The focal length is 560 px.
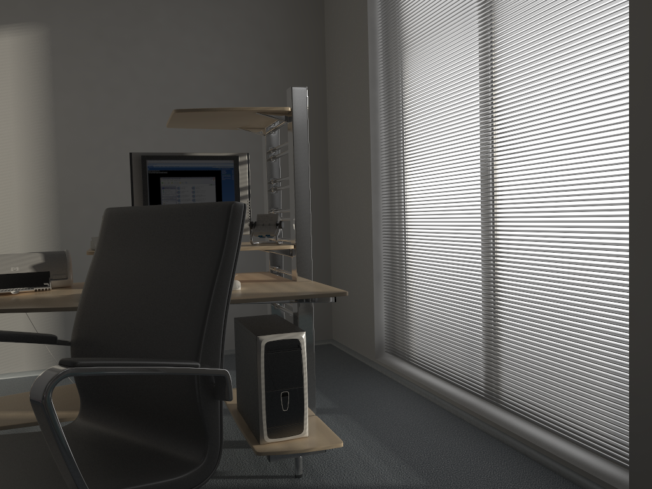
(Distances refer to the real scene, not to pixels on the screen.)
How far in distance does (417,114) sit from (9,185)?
8.73 ft

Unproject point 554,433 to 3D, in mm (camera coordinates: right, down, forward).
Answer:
(929, 769, 2292)

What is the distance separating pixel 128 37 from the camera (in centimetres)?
391

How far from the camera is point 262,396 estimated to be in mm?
2146

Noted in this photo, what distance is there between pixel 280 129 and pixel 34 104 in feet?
5.52

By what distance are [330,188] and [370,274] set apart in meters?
0.93

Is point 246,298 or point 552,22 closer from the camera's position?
point 246,298

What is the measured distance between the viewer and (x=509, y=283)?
8.33 ft

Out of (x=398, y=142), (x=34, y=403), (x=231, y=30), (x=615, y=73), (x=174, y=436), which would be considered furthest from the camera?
(x=231, y=30)

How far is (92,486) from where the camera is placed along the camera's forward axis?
40.0 inches

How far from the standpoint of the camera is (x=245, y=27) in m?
4.19

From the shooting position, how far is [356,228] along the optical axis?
13.0 ft

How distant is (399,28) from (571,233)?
173 cm

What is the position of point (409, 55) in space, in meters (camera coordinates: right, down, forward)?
(0.49, -1.12, 3.34)

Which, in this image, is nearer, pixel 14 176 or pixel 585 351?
pixel 585 351

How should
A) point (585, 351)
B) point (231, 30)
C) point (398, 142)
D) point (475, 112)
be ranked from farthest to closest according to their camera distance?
1. point (231, 30)
2. point (398, 142)
3. point (475, 112)
4. point (585, 351)

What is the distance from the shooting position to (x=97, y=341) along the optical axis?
1374 mm

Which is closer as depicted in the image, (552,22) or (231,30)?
(552,22)

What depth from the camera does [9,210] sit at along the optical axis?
3.70 metres

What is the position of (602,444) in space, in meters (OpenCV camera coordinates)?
(1.01, 0.73, 2.07)

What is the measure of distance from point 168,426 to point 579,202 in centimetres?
181

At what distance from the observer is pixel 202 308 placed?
3.92 feet

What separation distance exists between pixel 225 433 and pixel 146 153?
1338 millimetres
